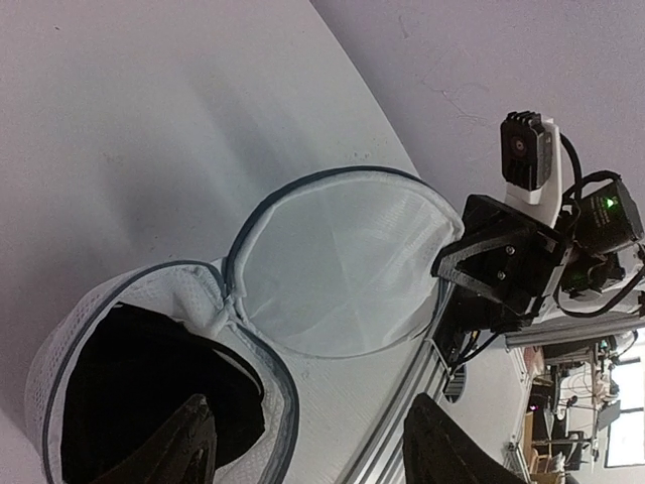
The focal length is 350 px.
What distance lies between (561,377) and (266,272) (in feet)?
10.703

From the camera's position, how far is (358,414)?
0.388 m

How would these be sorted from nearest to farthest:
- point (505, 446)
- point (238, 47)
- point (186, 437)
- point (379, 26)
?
point (186, 437), point (238, 47), point (379, 26), point (505, 446)

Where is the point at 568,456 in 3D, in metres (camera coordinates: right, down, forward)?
(2.216, 1.911, 1.991)

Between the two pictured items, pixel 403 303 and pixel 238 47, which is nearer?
pixel 403 303

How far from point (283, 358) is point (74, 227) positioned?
0.236 meters

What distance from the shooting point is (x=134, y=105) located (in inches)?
11.42

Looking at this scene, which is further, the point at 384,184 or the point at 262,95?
the point at 262,95

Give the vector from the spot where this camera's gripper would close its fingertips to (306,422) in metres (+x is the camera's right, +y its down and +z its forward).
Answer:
(-0.007, 0.149, 0.243)

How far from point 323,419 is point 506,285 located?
0.812 ft

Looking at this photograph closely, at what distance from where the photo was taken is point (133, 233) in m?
0.268

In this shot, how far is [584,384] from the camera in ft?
7.165

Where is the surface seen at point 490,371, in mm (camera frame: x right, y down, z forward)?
(391, 300, 658)

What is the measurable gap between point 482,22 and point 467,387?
2.162ft

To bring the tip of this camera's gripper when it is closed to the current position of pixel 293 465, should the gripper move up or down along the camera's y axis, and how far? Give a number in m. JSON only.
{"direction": "down", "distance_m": 0.189}

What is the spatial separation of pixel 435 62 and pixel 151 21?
1.543 feet

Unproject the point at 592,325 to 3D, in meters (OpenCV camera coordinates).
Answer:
(0.619, 0.197, 0.576)

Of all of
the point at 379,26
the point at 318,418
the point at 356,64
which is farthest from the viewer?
the point at 356,64

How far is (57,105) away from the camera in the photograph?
9.28 inches

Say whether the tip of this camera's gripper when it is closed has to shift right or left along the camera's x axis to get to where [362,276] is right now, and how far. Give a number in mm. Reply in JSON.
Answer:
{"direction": "right", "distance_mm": 31}

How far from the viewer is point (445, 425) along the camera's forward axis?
0.236 feet

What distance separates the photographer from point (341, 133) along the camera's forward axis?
0.498 meters

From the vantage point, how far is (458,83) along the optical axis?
1.772ft

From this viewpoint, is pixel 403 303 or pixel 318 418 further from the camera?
pixel 318 418

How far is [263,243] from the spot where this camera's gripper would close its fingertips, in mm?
113

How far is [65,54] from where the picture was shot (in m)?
0.244

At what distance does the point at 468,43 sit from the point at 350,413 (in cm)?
60.4
